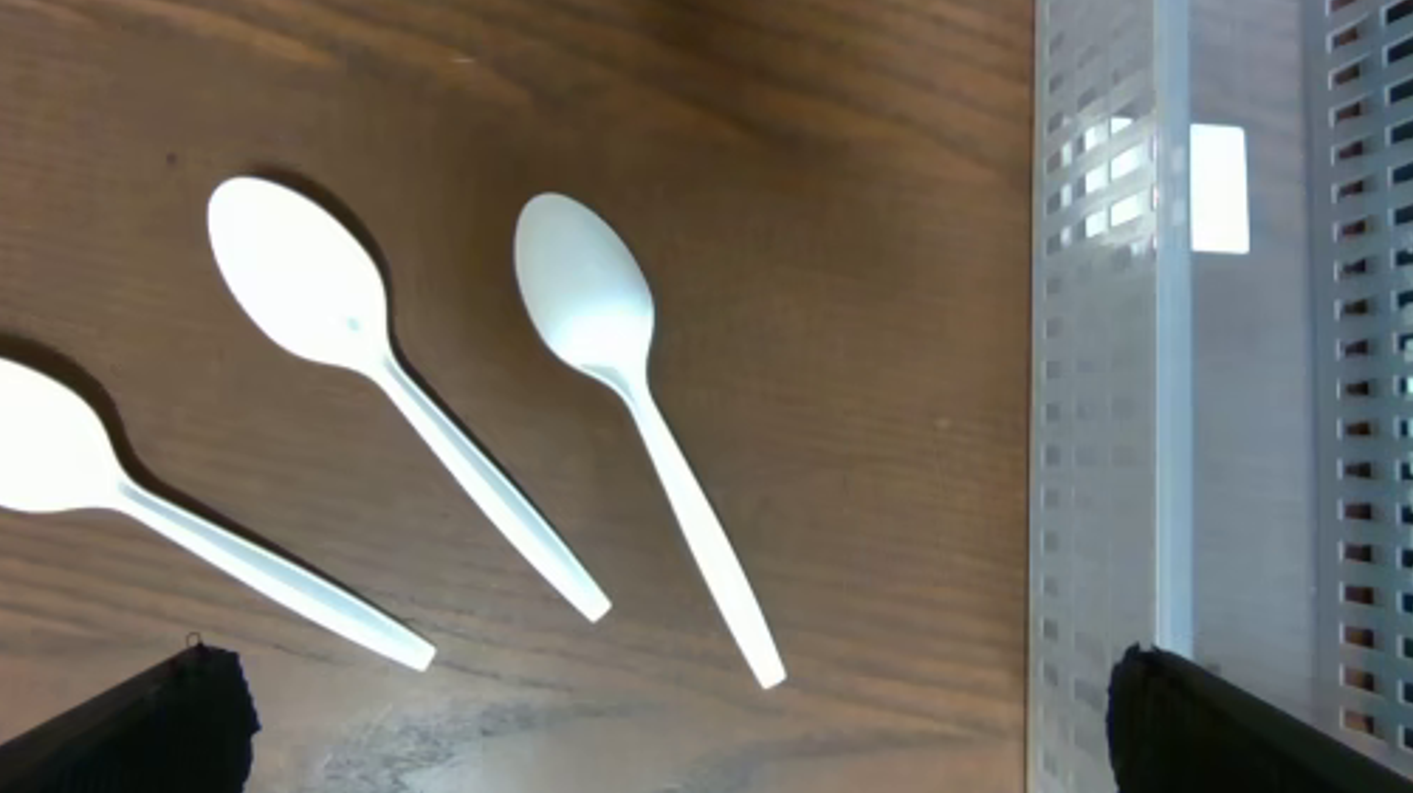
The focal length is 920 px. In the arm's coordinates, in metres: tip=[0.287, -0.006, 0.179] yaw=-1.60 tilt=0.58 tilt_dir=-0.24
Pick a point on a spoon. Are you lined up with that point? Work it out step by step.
Spoon: pixel (585, 289)
Spot straight below the gripper: (580, 548)
Error right in the picture ≈ 0.000 m
Error up in the picture ≈ 0.080 m
Picture right, in the arm's axes = (cos(yaw), sin(yaw)) = (cos(-1.60), sin(-1.60)) = (-0.029, -1.000)
Picture up, in the arm's axes = (-sin(yaw), cos(yaw)) = (1.000, -0.029)
Move = error right × picture right + error up × picture up = 0.000 × (-0.029, -1.000) + 0.080 × (1.000, -0.029) = (0.080, -0.002) m
Goal = tip + move = (0.287, -0.006) + (0.080, -0.002) = (0.367, -0.008) m
Length of the move = √(0.080² + (-0.002)²) = 0.080 m
Lined up (within 0.02 m)? 0.080 ≥ 0.02, so no
